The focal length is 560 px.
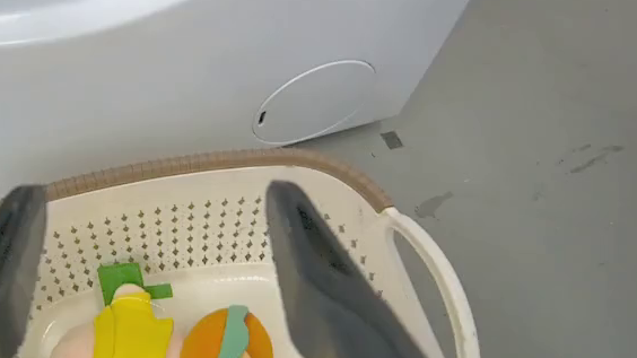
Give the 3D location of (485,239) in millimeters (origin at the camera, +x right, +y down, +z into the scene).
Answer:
(148, 57, 577)

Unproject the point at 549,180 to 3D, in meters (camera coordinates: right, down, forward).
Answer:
(0.222, 0.001, 0.631)

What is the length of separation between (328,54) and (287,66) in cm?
3.4

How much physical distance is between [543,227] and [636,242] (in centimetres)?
8.8

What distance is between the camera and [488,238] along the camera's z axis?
22.79 inches

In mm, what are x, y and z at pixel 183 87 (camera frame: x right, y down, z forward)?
(-98, -66, 389)

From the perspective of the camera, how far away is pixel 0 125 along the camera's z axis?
33.4 centimetres

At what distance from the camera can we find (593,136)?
67.5 centimetres

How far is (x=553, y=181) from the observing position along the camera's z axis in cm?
63.2

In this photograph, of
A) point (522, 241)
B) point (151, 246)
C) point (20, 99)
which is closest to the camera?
point (20, 99)

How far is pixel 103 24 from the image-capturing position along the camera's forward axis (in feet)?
1.004

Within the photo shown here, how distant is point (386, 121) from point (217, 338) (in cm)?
33.1

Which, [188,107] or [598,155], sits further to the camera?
[598,155]

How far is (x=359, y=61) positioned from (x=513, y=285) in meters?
0.252

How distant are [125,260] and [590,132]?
1.689ft

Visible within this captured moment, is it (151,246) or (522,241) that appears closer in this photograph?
(151,246)

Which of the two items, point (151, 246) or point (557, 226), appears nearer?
point (151, 246)

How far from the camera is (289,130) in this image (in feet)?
1.686

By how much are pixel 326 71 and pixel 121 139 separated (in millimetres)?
173

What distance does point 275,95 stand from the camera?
45.4cm

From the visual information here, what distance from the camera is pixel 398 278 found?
1.232 feet

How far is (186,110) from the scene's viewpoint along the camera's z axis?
41.6cm

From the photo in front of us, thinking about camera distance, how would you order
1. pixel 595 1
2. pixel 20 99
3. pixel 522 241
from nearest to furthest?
pixel 20 99, pixel 522 241, pixel 595 1
